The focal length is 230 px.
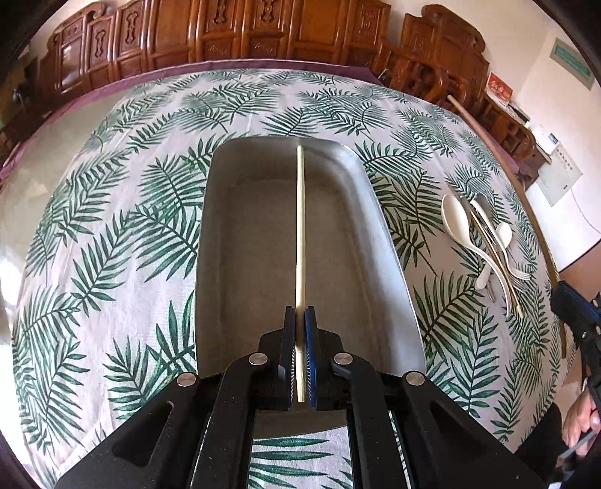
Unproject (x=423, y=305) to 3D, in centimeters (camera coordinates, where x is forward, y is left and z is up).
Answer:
(18.4, -11.1, -4.4)

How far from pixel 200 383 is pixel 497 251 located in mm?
350

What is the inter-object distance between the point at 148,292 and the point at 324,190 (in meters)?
0.183

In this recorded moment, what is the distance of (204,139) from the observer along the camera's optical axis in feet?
0.800

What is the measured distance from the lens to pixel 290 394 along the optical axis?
0.067 meters

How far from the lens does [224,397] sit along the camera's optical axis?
0.058 meters

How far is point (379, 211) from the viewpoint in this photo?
0.512ft

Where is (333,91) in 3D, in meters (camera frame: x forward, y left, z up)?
(0.373, -0.066, 0.328)

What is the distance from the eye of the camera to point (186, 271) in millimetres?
166

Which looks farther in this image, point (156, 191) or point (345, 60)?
point (345, 60)

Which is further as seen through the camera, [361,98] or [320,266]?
[361,98]

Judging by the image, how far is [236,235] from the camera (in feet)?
0.611

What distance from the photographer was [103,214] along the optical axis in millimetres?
175

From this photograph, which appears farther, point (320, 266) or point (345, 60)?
point (345, 60)

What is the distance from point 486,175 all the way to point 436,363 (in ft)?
1.389

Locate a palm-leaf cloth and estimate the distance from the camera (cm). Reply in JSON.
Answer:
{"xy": [113, 226], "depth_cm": 17.1}

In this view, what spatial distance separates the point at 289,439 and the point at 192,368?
0.082 metres

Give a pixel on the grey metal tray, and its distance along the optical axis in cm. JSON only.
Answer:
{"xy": [225, 263], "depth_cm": 17.3}

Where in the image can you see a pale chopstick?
[299,226]

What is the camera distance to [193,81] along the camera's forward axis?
0.341 meters
